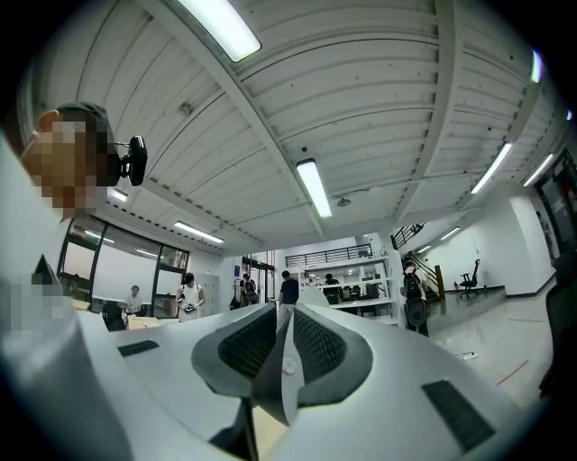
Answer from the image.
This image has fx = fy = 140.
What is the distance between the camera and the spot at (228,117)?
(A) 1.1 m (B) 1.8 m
(A)
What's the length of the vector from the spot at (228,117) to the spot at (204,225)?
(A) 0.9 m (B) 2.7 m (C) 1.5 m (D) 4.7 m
(B)
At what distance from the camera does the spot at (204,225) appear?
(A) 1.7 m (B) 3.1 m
(B)
